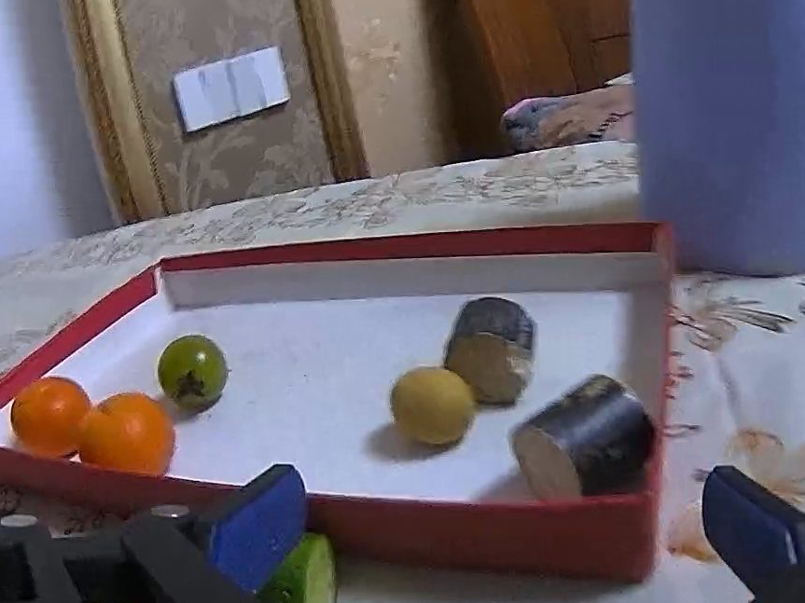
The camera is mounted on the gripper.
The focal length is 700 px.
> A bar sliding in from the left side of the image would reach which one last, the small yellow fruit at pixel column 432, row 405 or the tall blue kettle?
the tall blue kettle
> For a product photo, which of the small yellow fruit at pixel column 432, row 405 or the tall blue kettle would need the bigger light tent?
the tall blue kettle
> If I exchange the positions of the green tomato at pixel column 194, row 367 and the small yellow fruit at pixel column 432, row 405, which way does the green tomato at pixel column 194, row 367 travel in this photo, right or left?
right
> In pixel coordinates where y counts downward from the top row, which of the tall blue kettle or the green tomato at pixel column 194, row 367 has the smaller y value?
the tall blue kettle
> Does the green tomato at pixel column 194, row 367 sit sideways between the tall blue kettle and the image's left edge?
yes
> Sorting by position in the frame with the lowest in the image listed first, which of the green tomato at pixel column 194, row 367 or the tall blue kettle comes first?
the green tomato
